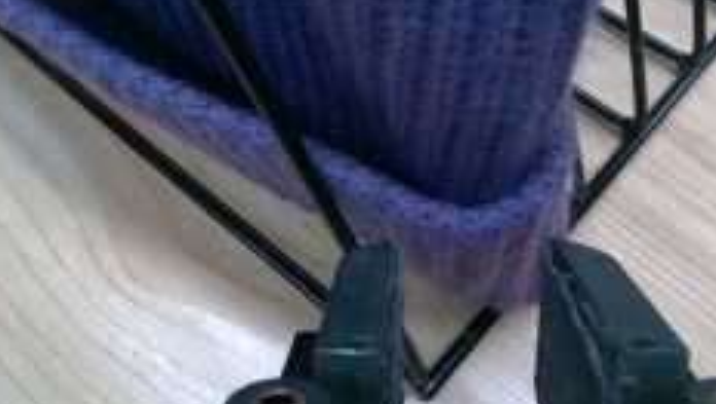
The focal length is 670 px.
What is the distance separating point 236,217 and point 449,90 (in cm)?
9.2

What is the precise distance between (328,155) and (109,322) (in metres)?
0.079

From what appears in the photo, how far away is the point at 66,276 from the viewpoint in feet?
0.564

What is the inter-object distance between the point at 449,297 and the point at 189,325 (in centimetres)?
6.3

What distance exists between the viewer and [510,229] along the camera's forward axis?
10.2 centimetres

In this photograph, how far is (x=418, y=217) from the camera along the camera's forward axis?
0.371ft

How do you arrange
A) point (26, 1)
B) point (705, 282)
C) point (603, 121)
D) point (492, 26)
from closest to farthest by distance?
point (492, 26) < point (26, 1) < point (705, 282) < point (603, 121)

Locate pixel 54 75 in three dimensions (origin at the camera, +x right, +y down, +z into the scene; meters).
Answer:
(-0.087, -0.036, 0.203)

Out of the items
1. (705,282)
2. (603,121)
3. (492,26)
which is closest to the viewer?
(492,26)

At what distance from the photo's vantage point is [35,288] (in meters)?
0.171

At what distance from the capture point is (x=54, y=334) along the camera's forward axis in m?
0.165

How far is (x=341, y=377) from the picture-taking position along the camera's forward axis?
0.227 ft

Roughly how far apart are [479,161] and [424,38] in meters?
0.024

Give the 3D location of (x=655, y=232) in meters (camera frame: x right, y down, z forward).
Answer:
(0.079, 0.008, 0.171)

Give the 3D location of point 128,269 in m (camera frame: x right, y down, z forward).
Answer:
(-0.057, 0.017, 0.172)

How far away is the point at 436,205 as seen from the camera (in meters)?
0.116

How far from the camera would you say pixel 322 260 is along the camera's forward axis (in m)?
0.171

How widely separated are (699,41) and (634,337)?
0.152m

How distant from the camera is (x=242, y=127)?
123 millimetres

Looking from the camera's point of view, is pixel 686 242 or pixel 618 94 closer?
pixel 686 242

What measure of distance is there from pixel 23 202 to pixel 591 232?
0.149 meters

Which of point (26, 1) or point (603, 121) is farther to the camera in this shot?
point (603, 121)

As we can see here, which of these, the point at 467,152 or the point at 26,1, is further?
the point at 26,1
